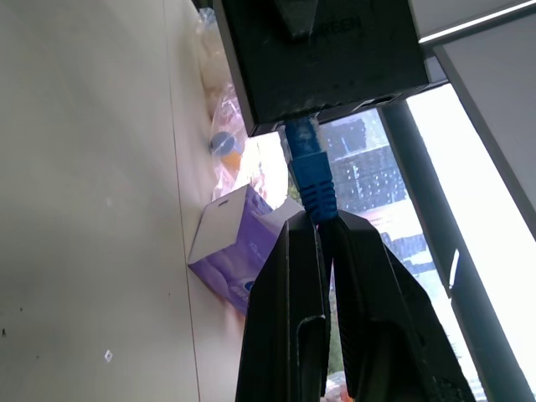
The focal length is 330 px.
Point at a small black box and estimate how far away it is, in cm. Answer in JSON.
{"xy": [358, 62], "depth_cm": 8.3}
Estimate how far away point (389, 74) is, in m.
0.085
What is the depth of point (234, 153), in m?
0.448
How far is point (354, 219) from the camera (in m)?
0.082
